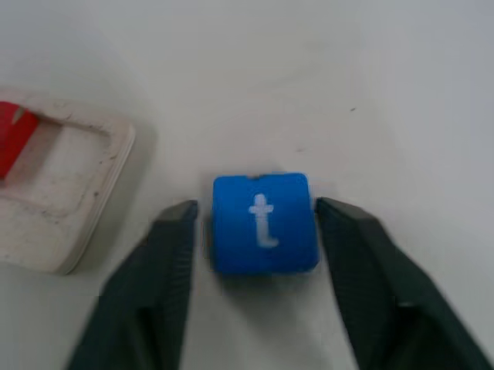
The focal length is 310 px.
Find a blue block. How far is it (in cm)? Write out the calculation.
Pixel: (263, 215)
Endpoints: (212, 226), (314, 222)
Apparent span = sqrt((314 - 212)^2 + (226 - 222)^2) = 102 px
Physical span: about 3.2 cm
Depth = focal length * physical span / apparent span = 310 * 3.2 / 102 = 9.7 cm
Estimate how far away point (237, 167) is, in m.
0.112
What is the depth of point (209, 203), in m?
0.108
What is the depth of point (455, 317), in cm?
6.2
